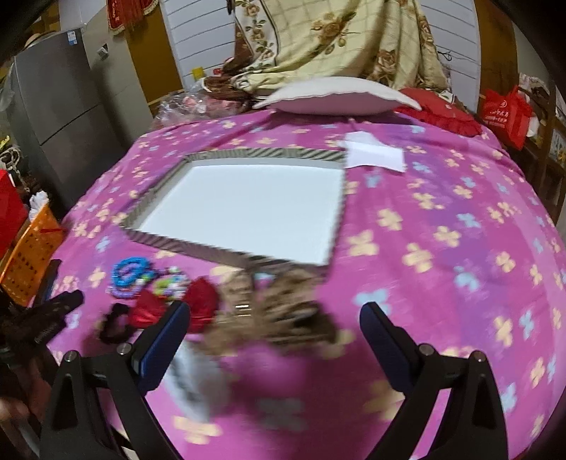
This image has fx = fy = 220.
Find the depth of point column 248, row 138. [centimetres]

About 51.2 centimetres

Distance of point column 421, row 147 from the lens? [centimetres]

About 38.4 centimetres

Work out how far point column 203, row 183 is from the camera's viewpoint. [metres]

About 0.390 metres

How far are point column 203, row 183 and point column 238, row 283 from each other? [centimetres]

About 25.4 centimetres

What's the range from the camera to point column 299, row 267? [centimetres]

About 20.8 centimetres

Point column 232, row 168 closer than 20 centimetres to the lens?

Nope

